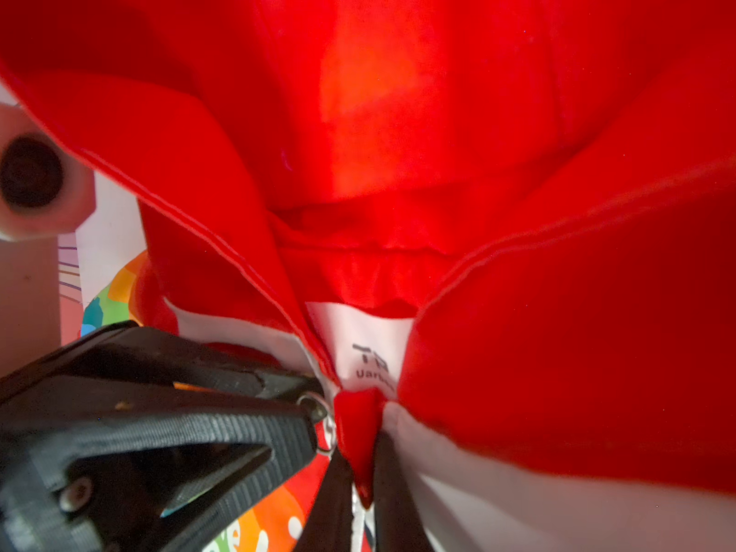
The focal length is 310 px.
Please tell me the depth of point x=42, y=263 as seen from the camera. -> 10.7cm, roughly.
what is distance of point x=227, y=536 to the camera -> Around 17.3cm.
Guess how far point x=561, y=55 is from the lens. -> Estimated at 5.3cm.
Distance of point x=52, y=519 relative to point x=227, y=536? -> About 10.9cm apart.
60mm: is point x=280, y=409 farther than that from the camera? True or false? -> True
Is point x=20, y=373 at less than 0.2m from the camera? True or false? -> True
